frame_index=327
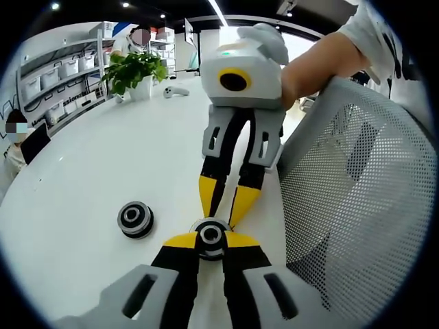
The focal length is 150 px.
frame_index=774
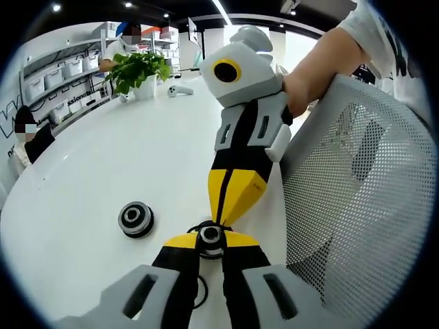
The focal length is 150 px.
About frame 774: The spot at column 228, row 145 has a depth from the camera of 13.8 centimeters.
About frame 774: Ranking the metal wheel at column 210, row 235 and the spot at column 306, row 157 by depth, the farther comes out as the spot at column 306, row 157.
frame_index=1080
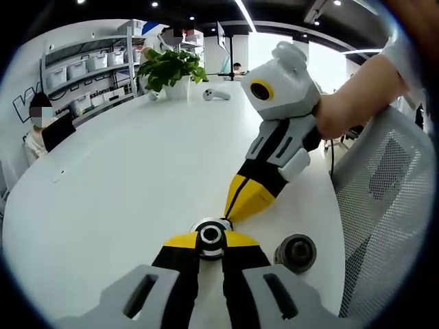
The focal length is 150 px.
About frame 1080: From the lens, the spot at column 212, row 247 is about 11.4 centimeters away.
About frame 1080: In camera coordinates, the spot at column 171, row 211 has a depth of 16.6 centimeters.
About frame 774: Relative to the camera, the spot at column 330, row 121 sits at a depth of 15.9 centimeters.
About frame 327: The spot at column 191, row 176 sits 20.9 centimeters from the camera.
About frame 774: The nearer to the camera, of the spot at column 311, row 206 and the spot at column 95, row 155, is the spot at column 311, row 206.
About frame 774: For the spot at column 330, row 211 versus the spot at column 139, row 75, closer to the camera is the spot at column 330, row 211.
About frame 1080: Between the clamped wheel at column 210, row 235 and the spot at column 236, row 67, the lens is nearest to the clamped wheel at column 210, row 235.
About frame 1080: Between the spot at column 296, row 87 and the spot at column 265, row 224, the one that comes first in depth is the spot at column 296, row 87.
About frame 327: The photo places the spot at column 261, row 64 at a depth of 7.8 centimeters.
